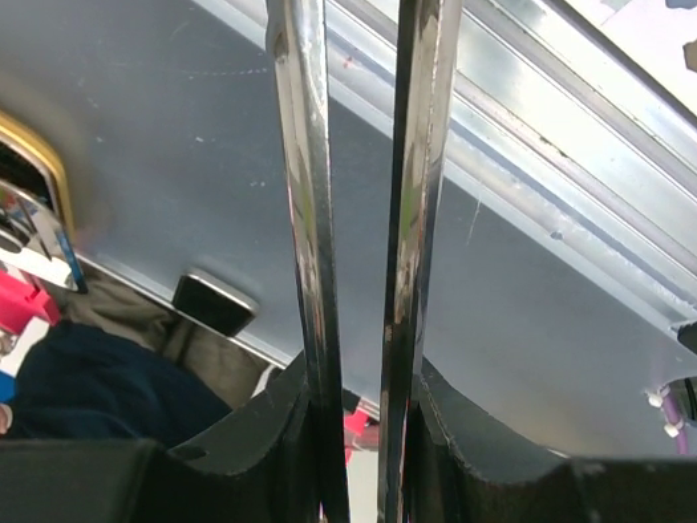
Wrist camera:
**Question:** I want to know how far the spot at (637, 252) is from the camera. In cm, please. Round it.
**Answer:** About 23 cm.

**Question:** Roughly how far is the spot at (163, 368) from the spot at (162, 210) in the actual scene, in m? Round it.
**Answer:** About 0.51 m.

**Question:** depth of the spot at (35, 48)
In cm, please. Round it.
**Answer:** About 29 cm.

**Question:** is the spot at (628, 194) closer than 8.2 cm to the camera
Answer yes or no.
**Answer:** No.

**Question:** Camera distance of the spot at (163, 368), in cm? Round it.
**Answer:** About 84 cm.

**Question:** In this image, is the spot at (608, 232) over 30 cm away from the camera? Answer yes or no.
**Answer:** No.

